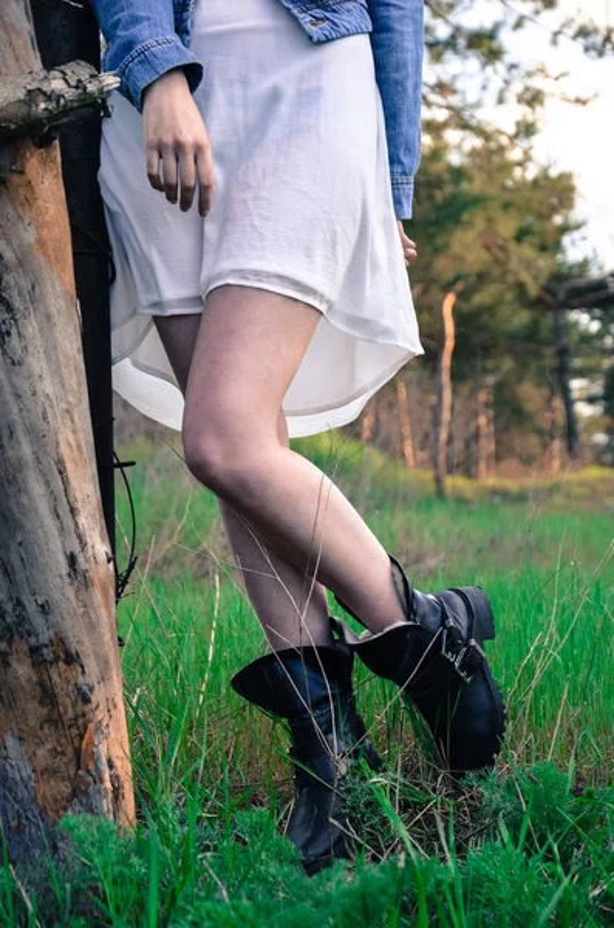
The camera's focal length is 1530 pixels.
At what distance from the camera does the black leather boot at (314,738) appear (m)? -> about 1.76 m
